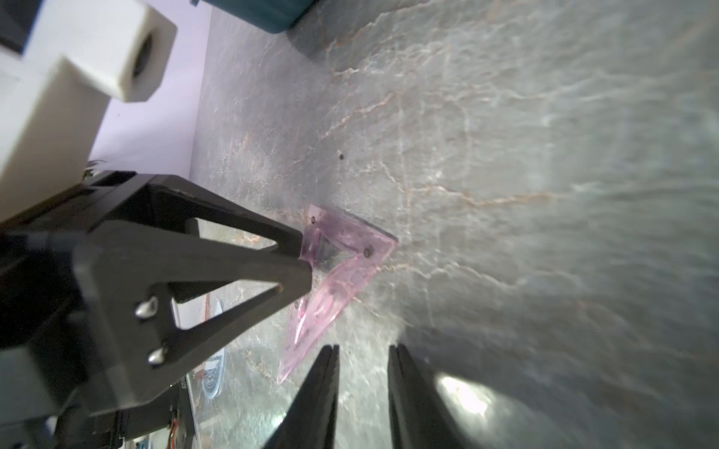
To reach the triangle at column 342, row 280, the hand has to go left.
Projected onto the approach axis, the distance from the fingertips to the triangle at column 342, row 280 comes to 4 cm.
